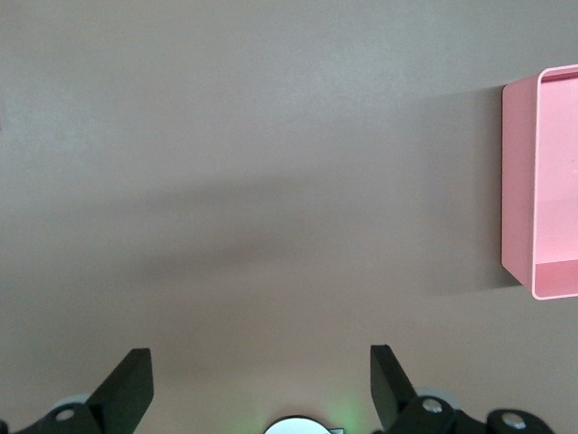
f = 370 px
The camera sees point (124, 355) at a depth of 696mm.
In camera coordinates, point (566, 208) has a depth of 599mm.
The range from the camera to point (528, 195) is 521mm.
Measured point to point, point (171, 377) and point (566, 208) are 756mm apart.
The picture puts point (294, 377) at a depth of 698mm.
Out of point (75, 32) and point (171, 377), closest to the camera is point (75, 32).
